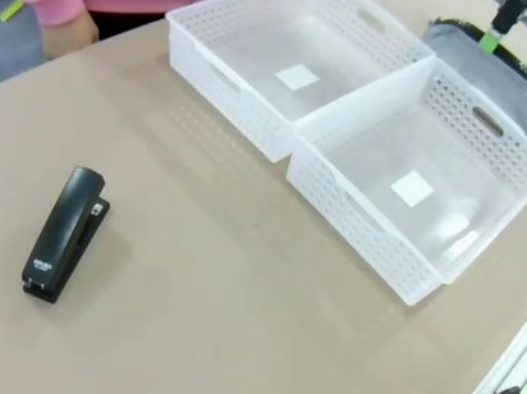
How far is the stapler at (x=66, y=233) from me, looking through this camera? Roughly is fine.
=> 0.46 m
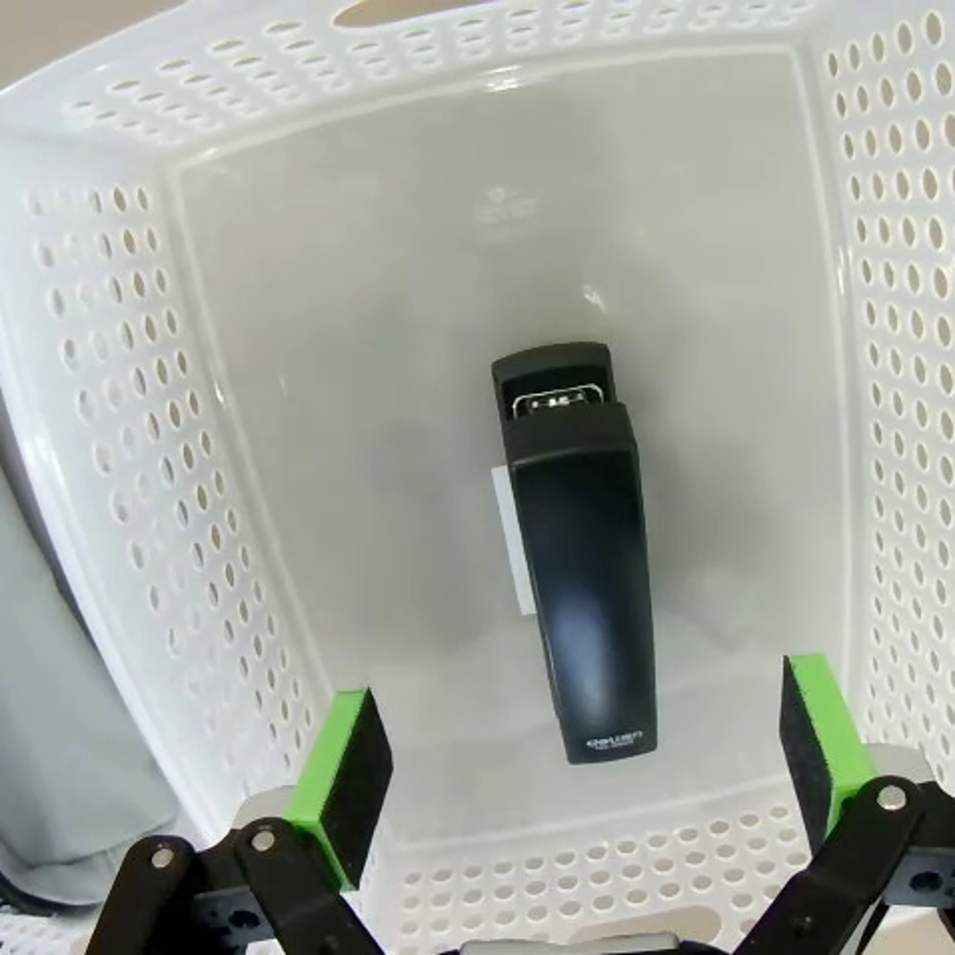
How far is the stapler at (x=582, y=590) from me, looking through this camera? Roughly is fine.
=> 0.17 m
